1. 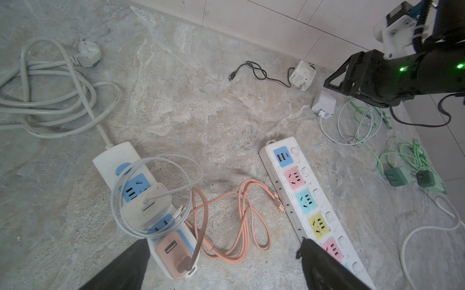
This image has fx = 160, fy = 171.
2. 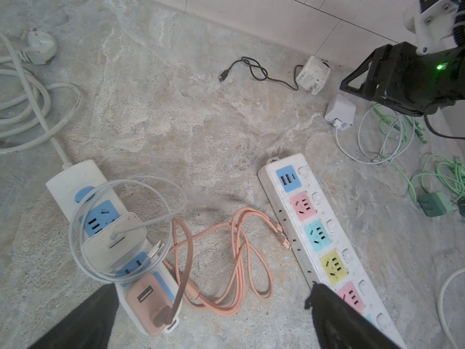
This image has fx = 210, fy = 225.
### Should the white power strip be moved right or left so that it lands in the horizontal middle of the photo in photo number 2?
left

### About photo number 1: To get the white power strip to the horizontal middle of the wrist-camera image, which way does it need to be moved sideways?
left

